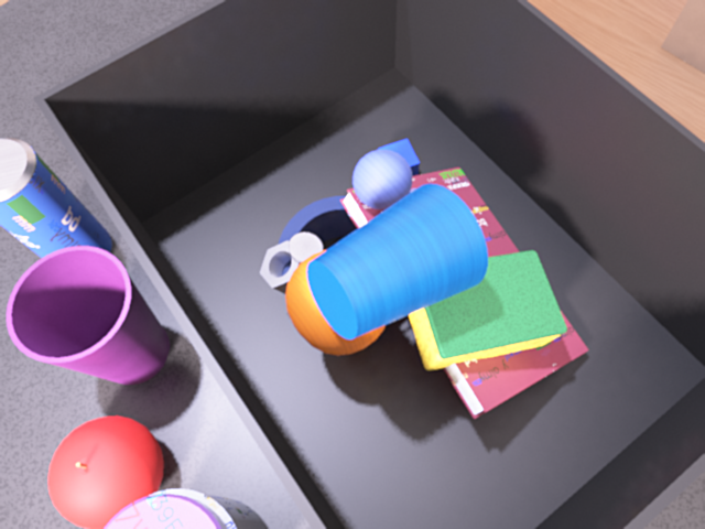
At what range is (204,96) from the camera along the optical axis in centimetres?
45.8

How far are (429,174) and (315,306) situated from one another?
17.7 centimetres

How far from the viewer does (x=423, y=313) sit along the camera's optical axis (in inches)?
14.90

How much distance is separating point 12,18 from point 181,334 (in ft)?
1.42

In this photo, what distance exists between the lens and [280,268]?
17.50 inches

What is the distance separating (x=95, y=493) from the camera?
0.38 meters

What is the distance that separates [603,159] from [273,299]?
275 millimetres

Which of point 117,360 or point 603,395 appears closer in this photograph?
point 117,360

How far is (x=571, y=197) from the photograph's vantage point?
46.9 cm

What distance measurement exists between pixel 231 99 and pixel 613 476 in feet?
1.29

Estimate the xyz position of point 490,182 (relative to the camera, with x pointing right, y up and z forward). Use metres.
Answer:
(0.125, 0.074, 0.528)

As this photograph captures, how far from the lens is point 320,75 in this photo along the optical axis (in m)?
0.53

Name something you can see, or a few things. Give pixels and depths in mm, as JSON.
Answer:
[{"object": "can", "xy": [43, 204], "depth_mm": 418}, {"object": "coin", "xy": [304, 246], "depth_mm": 422}, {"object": "cup", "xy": [83, 314], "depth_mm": 446}]

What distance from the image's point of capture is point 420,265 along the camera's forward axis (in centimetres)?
31.4

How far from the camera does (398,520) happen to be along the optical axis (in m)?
0.42

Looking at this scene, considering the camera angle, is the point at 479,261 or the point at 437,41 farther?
the point at 437,41

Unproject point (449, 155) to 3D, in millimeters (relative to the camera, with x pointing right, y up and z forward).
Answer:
(90, 100, 542)

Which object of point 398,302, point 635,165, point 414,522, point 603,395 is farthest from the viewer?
point 603,395
